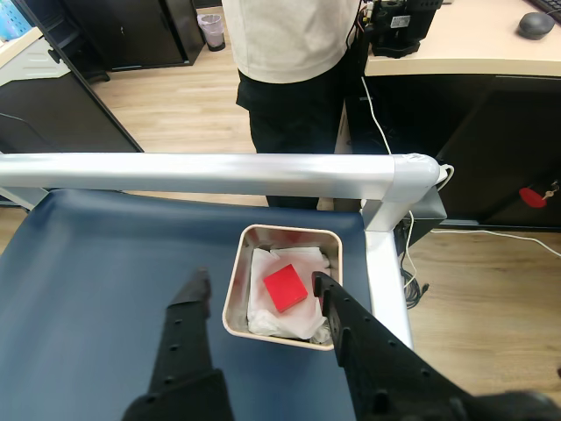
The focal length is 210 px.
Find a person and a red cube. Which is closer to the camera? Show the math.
Person: at (289, 53), depth: about 42.0 cm
Red cube: at (286, 288), depth: about 17.2 cm
Comparison: 17.2 < 42.0
Closer to the camera: red cube
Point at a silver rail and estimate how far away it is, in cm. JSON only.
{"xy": [220, 174], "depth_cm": 18.4}
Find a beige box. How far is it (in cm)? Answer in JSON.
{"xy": [233, 297], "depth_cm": 15.8}
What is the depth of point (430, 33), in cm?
47.0
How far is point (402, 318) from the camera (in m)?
0.199
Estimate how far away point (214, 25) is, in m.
2.168
